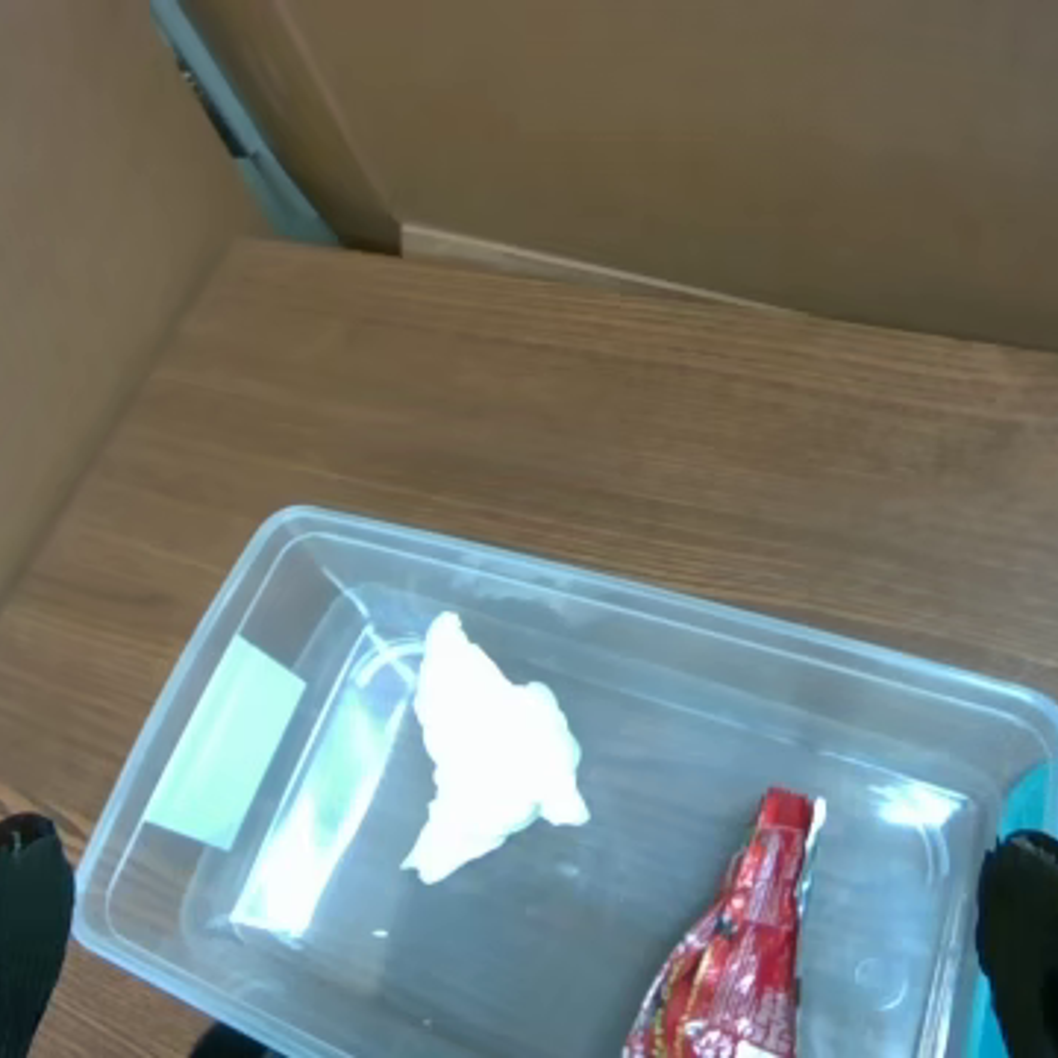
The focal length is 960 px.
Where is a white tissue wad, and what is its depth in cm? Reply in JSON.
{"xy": [498, 736], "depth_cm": 39.3}
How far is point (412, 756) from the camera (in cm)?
44.9
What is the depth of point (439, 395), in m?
0.561
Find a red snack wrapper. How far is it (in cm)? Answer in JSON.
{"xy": [718, 1003], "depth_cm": 34.5}
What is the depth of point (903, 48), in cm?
38.1
